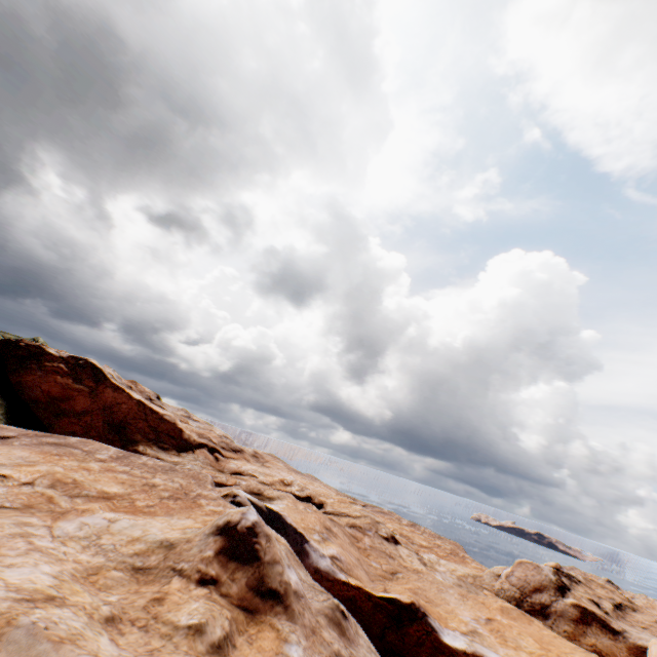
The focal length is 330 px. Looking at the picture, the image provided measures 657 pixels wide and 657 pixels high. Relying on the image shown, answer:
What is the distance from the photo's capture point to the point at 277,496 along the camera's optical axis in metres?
28.1

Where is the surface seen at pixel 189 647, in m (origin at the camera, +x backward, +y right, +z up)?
(-10.25, -4.34, -9.95)

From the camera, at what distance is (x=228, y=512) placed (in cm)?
1692

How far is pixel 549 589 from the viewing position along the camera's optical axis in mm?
35438

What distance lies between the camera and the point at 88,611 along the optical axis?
9.84 m

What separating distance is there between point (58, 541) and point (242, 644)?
8.95 m

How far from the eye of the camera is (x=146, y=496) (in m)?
20.5

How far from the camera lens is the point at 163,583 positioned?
42.9 feet

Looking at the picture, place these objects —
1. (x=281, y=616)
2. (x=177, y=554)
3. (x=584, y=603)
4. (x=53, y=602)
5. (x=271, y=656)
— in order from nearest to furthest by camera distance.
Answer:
(x=53, y=602) → (x=271, y=656) → (x=281, y=616) → (x=177, y=554) → (x=584, y=603)

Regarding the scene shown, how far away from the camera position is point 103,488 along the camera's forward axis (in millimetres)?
19891

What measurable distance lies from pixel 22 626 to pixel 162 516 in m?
12.1

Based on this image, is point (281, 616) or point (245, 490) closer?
point (281, 616)

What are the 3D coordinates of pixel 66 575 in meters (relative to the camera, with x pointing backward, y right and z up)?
(-11.70, -9.34, -8.79)

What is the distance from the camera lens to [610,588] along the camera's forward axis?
47.4 meters

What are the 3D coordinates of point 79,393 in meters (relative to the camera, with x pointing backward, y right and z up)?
(-36.91, -27.97, -7.32)

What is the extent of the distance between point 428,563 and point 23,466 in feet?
117

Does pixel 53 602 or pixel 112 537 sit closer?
pixel 53 602

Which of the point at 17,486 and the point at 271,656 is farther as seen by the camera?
the point at 17,486

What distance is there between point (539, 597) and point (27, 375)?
60.5 metres

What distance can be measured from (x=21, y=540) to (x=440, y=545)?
54.5 metres

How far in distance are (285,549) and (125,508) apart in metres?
9.48

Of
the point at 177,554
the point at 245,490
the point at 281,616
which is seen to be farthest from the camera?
the point at 245,490

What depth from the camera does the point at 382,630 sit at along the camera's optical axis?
2028 cm
